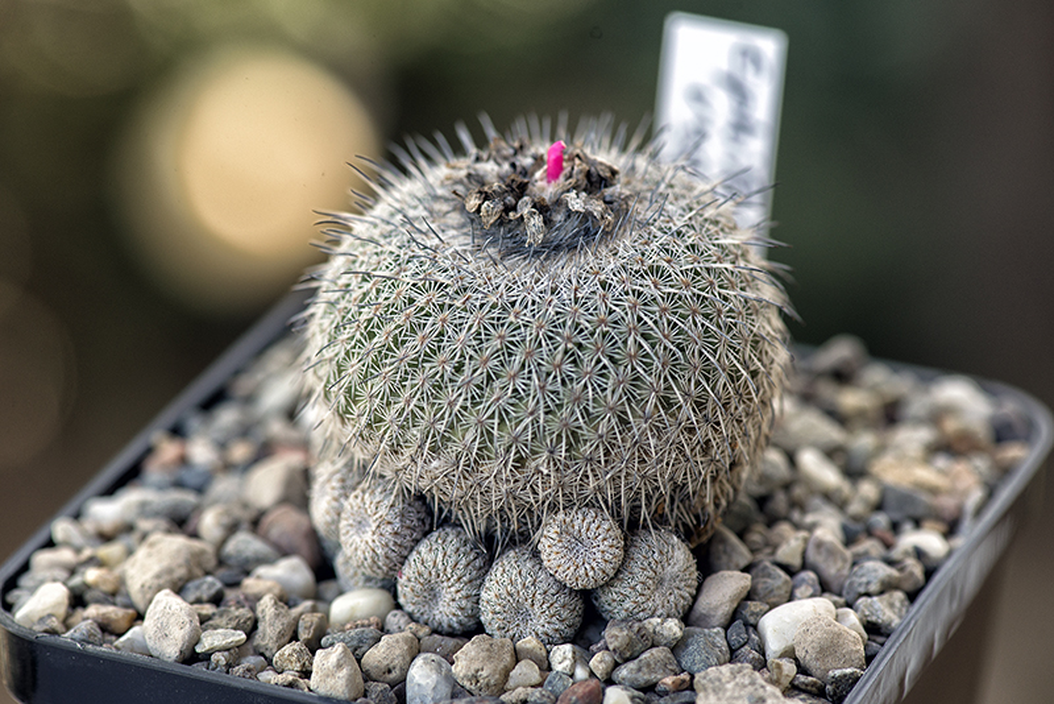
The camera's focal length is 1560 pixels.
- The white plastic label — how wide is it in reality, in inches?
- 0.6 inches.
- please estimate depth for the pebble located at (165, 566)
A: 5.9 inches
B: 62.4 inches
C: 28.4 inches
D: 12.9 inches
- A: 5.9 inches
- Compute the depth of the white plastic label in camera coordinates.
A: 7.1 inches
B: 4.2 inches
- A: 7.1 inches
